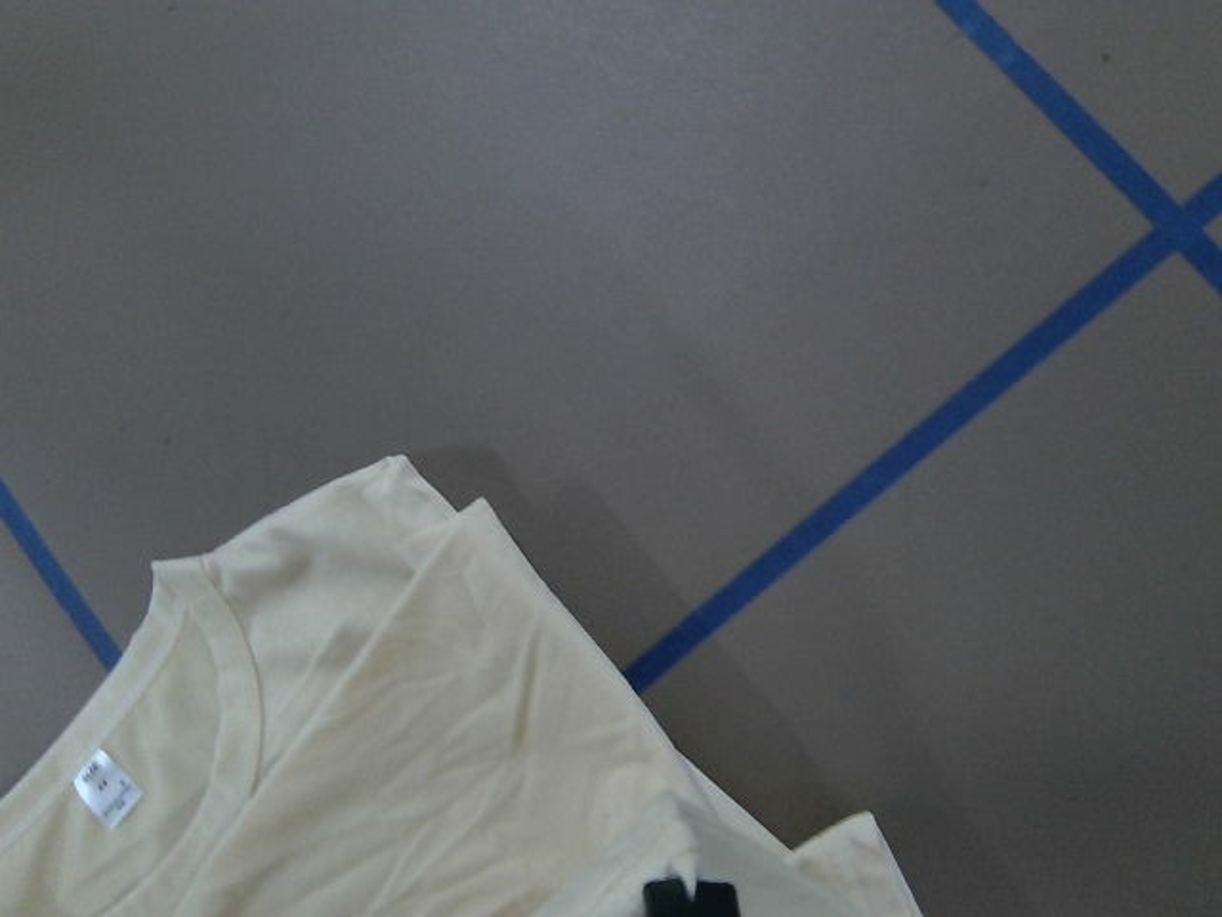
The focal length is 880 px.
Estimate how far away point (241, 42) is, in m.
0.350
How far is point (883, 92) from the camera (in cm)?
30.3
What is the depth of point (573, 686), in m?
0.291
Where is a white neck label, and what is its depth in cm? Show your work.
Location: (107, 791)
Opposite edges: (84, 768), (129, 813)
Size in pixels = √((129 - 84)² + (813 - 768)²) = 64 px
Physical size ≈ 2.6 cm
Depth = focal length × physical size / size in pixels = 880 × 2.6 / 64 = 35.8 cm
